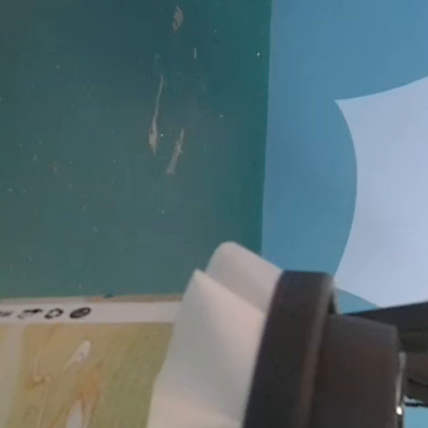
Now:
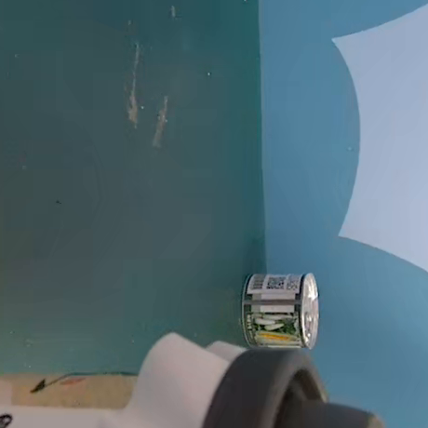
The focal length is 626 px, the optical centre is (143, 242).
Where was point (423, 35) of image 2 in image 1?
[422, 104]
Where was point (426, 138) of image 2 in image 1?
[421, 199]
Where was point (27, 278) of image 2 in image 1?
[48, 273]
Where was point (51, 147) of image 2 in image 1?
[80, 156]
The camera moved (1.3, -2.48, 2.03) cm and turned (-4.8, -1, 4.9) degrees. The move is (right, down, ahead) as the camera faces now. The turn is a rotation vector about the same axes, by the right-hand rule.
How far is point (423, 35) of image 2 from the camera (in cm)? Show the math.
Match in image 1: (422, 104)
Lens distortion: small, but non-square pixels can throw off triangulation
Estimated depth ≈ 61.8 cm
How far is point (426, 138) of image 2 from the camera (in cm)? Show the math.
Match in image 1: (421, 199)
Lens distortion: small, but non-square pixels can throw off triangulation
Estimated depth ≈ 62.1 cm
